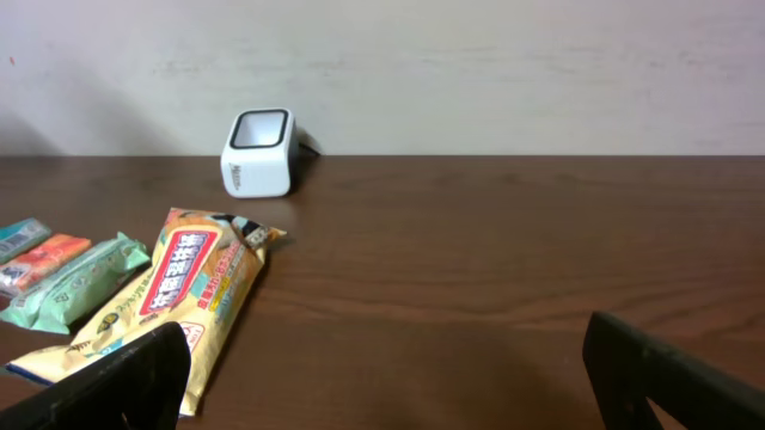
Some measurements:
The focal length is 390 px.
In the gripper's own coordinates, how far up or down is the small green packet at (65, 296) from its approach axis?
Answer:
12.5 cm down
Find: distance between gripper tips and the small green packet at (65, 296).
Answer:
34.6 cm
